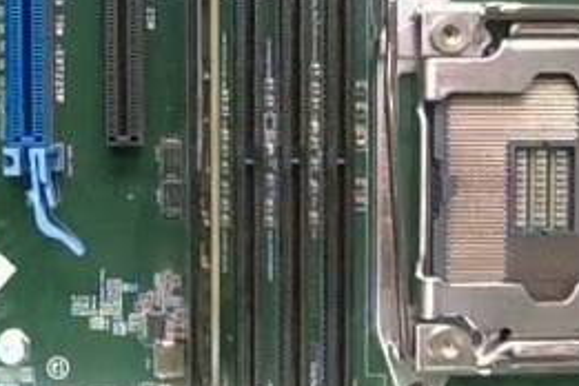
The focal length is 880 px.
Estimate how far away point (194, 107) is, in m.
0.20
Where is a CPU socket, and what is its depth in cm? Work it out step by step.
Position in the image: (542, 209)
Opposite edges: (538, 6), (542, 372)
Size in the image = √((542 - 538)² + (372 - 6)²) = 366 px
Real size ≈ 8.3 cm
Distance = focal length × real size / size in the image = 880 × 8.3 / 366 = 20.0 cm
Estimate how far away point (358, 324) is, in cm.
20.0
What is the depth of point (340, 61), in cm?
19.8
